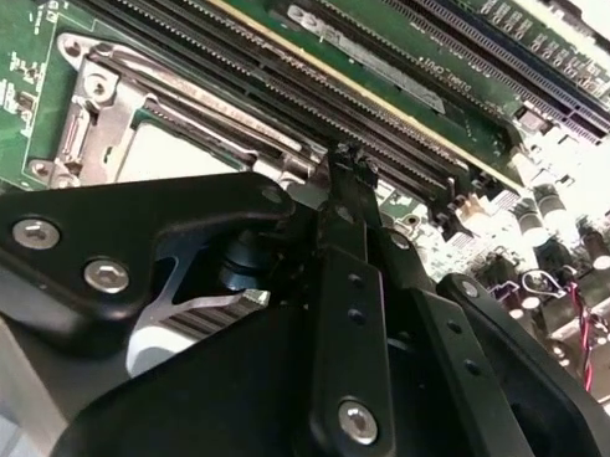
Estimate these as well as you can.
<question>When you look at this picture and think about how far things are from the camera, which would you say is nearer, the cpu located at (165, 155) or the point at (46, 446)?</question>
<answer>the point at (46, 446)</answer>
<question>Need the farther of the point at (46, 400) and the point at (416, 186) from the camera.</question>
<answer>the point at (416, 186)</answer>
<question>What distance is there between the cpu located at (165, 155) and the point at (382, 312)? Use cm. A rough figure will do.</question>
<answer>10 cm</answer>
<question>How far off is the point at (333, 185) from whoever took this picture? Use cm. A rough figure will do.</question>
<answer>14 cm</answer>
